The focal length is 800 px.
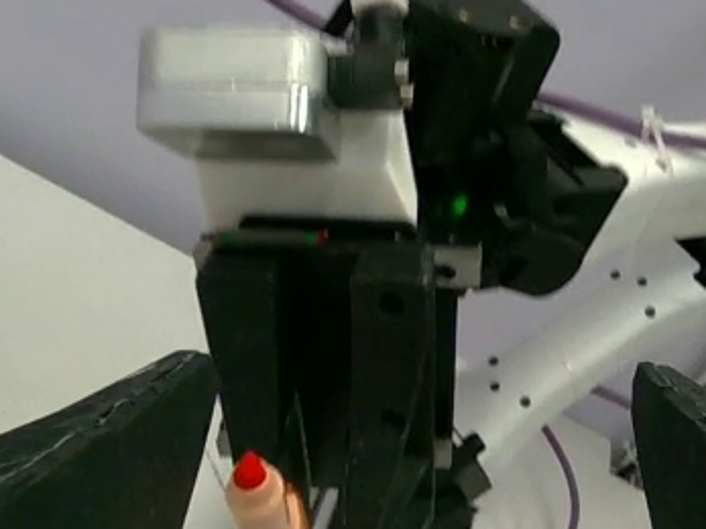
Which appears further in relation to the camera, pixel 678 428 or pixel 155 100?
pixel 155 100

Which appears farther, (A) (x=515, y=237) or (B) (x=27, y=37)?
(B) (x=27, y=37)

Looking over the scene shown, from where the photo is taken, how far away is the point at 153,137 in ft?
0.630

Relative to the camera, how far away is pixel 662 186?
377 millimetres

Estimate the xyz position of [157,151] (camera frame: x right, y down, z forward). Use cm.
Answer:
(-18.5, -10.8, 80.1)

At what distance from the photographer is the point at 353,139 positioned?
0.207m

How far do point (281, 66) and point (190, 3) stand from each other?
23.24 inches

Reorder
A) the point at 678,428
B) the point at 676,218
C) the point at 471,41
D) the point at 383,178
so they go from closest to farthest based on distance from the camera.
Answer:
the point at 678,428, the point at 383,178, the point at 471,41, the point at 676,218

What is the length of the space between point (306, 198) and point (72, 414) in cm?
11.5

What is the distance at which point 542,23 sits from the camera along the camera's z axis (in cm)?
27.0

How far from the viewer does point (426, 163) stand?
280 mm

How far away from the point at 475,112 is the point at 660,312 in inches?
11.07

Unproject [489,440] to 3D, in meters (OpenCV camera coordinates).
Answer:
(0.085, 0.109, 0.486)

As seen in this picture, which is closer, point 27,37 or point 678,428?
point 678,428

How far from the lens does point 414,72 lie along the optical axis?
259mm

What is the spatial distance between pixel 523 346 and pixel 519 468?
0.910 feet

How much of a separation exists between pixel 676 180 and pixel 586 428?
512mm

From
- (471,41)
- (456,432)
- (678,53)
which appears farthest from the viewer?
(678,53)

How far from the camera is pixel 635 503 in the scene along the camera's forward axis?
78.2cm

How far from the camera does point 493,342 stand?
826 millimetres

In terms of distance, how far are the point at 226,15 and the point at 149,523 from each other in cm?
65.2

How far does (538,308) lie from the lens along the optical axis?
794 mm

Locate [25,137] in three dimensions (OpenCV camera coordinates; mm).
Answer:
(-320, -125, 832)
